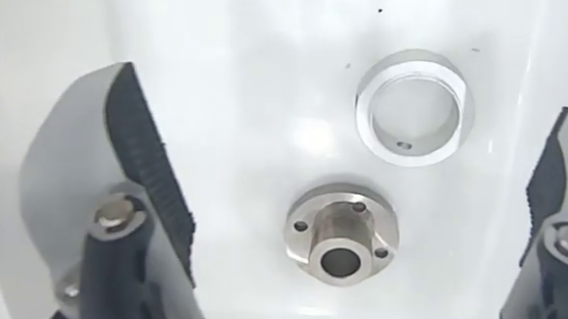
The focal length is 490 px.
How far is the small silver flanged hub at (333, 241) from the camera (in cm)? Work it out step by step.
Actual size ≈ 4.7 cm
Edges: (305, 270), (379, 196)
Size in pixels = √((379 − 305)² + (270 − 196)²) = 105 px
Distance = focal length × actual size ÷ size in pixels = 490 × 4.7 ÷ 105 = 21.9 cm
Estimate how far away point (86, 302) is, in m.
0.074
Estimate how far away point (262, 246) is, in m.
0.249
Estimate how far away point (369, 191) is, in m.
0.231
